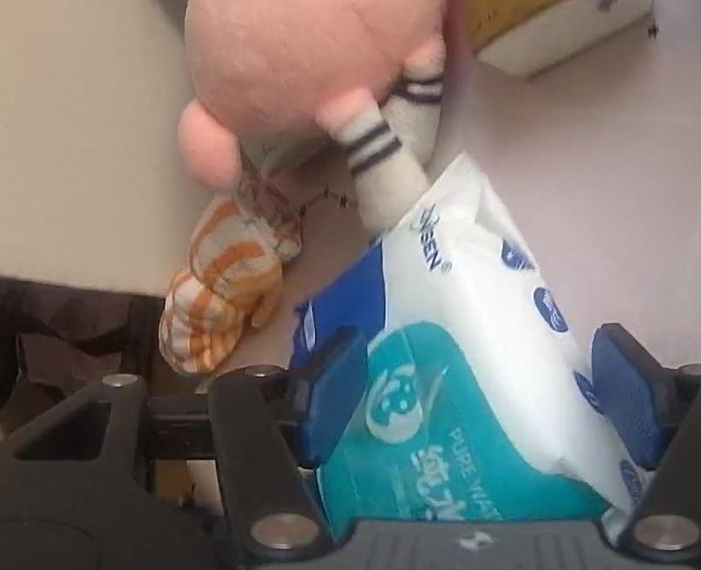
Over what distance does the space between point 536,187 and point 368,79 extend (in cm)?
6.6

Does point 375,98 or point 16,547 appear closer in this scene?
point 16,547

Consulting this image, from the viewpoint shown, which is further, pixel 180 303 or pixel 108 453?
pixel 180 303

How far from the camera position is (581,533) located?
61 mm

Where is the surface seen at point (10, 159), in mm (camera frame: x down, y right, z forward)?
(-52, -163, 272)

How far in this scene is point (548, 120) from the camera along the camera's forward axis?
0.634 ft

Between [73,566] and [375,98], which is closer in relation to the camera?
[73,566]

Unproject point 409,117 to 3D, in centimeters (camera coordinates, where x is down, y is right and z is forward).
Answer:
(-5.7, 2.0, 21.6)

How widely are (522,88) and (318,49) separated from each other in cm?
6.9

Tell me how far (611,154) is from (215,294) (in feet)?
0.60

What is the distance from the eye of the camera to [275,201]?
290 mm

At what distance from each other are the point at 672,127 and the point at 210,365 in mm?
240

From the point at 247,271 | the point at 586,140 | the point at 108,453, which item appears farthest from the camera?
the point at 247,271

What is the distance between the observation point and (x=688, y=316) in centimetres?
15.3

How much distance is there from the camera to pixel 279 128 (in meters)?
0.22

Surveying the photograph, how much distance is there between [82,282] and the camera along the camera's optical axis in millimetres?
314

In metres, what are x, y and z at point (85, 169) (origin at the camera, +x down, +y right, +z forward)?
(-0.051, -0.131, 0.295)

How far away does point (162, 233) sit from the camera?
1.087 ft

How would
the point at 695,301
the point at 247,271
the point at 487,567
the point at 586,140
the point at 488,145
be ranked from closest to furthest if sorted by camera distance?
the point at 487,567, the point at 695,301, the point at 586,140, the point at 488,145, the point at 247,271

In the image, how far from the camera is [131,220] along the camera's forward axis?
0.32 meters

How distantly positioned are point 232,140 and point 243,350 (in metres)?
0.13

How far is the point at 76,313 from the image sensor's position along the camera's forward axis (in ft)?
1.97

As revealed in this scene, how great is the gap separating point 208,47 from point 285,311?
0.428ft
